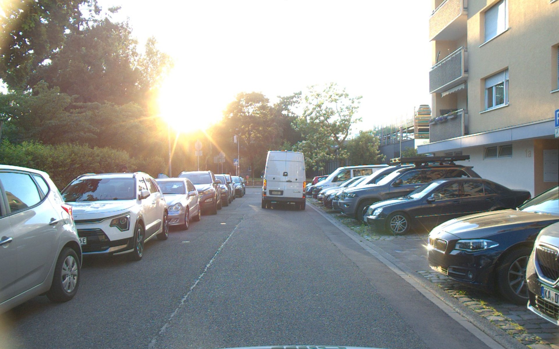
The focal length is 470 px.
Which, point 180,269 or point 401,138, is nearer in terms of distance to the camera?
point 180,269

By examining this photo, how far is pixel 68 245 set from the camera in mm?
5659

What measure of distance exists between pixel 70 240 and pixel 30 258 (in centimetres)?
77

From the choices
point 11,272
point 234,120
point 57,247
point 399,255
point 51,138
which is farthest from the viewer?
point 234,120

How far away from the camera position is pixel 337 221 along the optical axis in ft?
54.7

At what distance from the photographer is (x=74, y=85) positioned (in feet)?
131

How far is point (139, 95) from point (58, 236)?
41.5m

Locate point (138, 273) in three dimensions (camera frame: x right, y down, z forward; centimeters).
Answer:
(-226, 151, 729)

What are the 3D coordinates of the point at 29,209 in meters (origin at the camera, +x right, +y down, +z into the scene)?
(-2.70, 0.39, 4.99)

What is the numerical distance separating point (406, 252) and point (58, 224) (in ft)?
22.2

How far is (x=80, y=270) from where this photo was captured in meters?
5.79

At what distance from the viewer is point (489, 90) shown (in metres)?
20.3

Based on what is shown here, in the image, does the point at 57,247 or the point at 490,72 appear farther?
the point at 490,72

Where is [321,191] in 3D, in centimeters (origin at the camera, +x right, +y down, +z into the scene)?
(206, 102, 2568)

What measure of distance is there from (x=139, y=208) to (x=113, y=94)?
40461 mm

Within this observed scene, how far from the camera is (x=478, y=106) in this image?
20682mm

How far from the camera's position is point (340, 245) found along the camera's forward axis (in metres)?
10.8

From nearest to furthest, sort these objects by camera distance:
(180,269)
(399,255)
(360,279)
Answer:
(360,279), (180,269), (399,255)

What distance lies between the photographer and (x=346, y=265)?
26.6ft

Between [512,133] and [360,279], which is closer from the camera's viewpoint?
[360,279]

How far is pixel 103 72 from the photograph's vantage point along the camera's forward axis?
4874cm

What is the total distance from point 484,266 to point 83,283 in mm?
5071

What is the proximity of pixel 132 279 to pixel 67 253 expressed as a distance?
1456 mm
